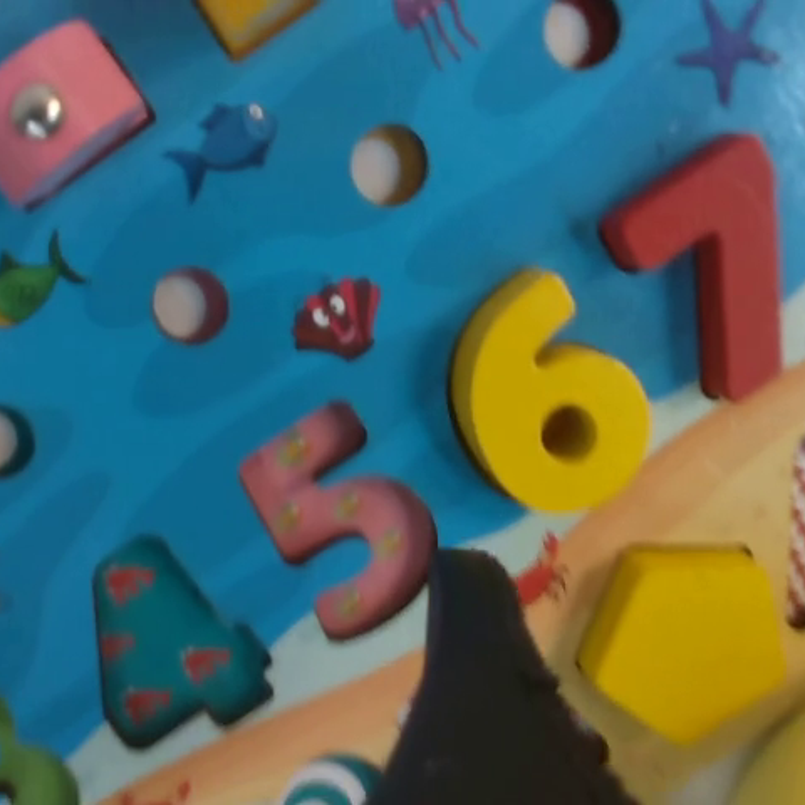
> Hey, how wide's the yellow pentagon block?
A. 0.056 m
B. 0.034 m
B
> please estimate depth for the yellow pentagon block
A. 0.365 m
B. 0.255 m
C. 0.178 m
C
